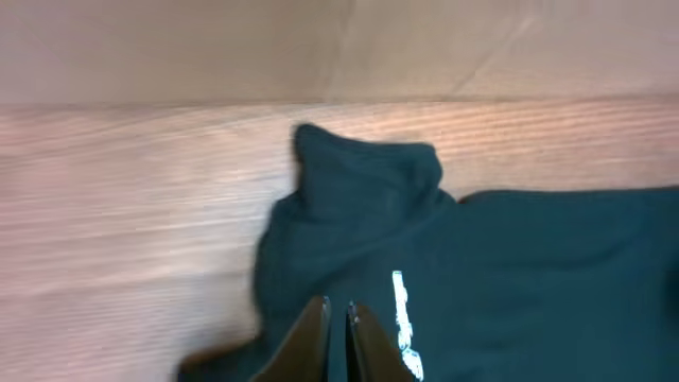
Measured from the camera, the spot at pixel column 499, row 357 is 33 cm away.
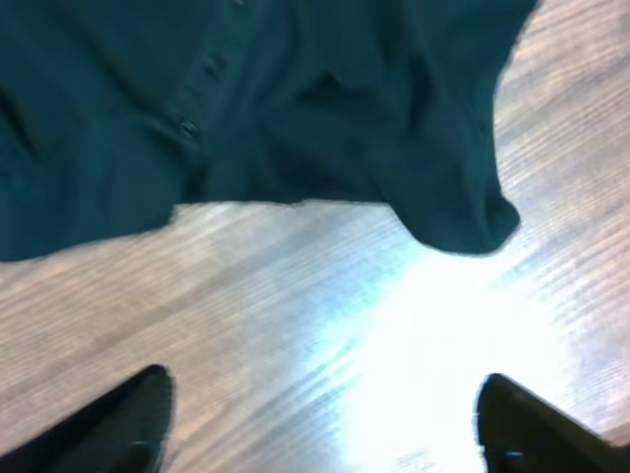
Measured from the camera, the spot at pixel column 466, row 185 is 27 cm away.
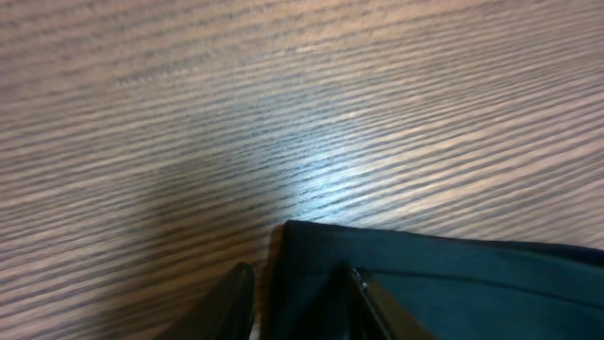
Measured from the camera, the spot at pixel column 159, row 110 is 12 cm away.
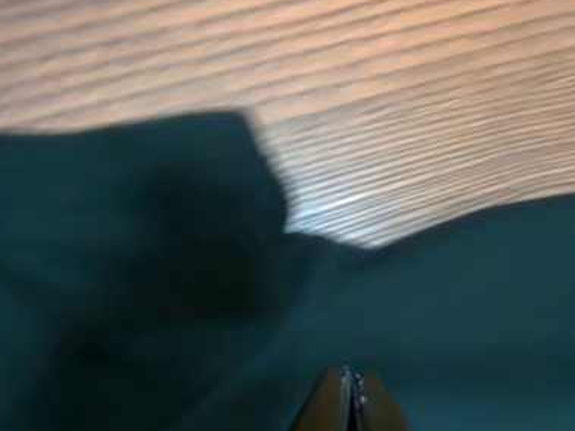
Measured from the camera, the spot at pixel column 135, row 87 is 18 cm away.
